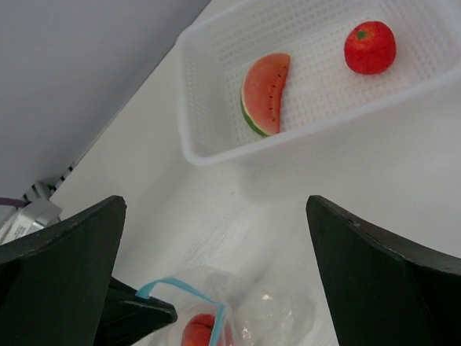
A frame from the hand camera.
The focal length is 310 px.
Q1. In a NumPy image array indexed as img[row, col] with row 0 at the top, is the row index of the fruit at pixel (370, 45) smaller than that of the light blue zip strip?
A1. Yes

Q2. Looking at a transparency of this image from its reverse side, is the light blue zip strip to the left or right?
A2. Right

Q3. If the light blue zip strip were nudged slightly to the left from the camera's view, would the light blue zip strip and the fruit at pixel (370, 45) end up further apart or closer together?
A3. Further apart

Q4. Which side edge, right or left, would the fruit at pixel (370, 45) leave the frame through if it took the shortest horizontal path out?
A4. Right

